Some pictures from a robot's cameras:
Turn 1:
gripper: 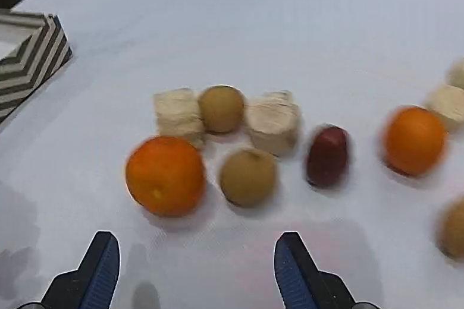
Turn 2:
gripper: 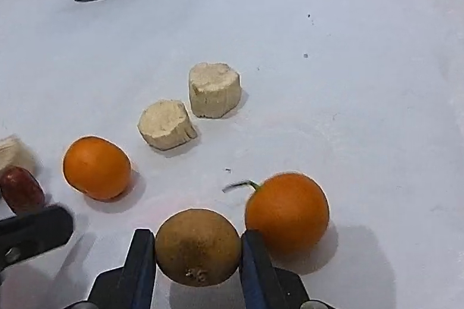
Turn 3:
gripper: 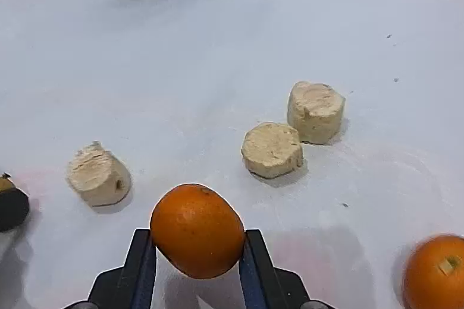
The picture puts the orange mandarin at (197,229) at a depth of 10 cm.
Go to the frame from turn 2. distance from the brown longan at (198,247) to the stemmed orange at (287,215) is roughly 4 cm
